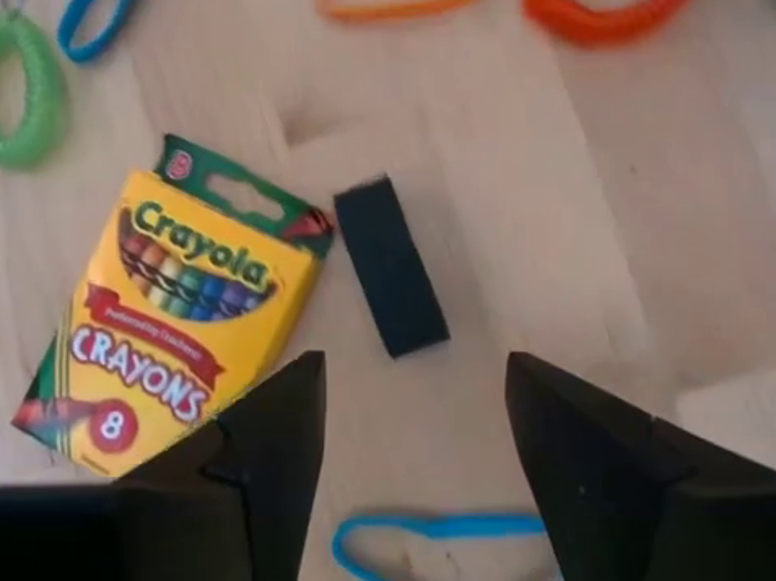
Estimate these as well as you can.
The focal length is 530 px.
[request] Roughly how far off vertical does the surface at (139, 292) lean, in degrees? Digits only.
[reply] 88
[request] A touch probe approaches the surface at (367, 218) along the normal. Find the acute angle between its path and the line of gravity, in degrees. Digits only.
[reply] 4
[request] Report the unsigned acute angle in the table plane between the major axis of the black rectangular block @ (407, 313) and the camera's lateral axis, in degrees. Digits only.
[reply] 69
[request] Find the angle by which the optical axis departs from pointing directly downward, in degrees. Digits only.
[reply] 6
